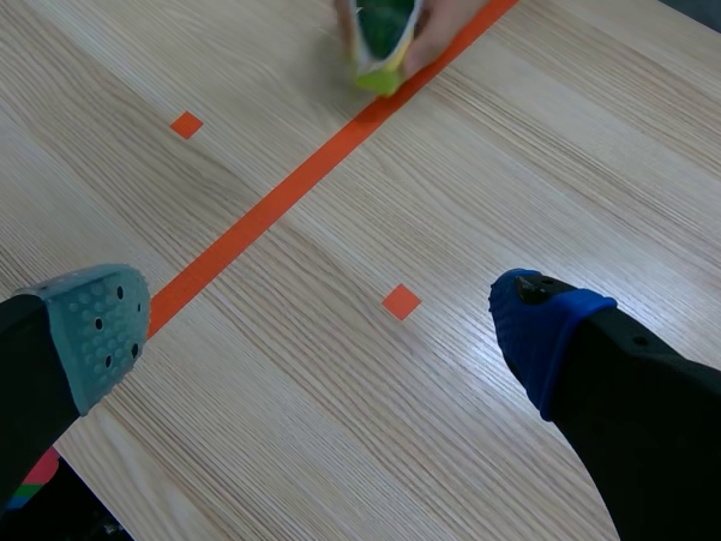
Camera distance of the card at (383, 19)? Its depth is about 32.6cm.
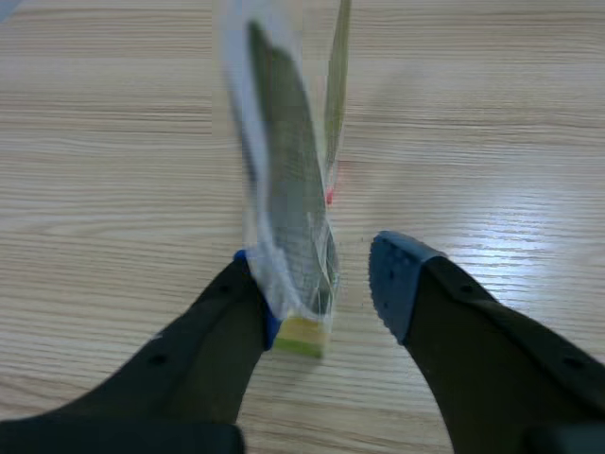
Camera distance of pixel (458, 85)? Its depth is about 26.7cm.
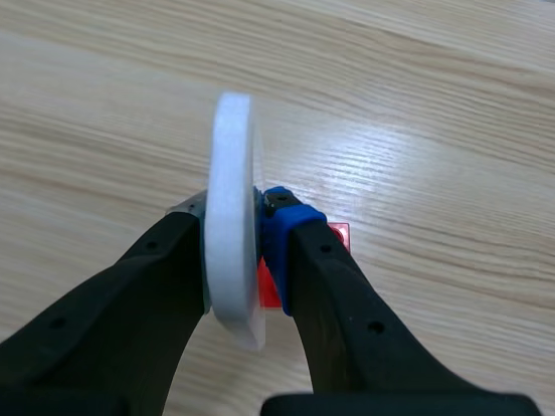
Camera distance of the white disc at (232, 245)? Its depth is about 8.8cm.
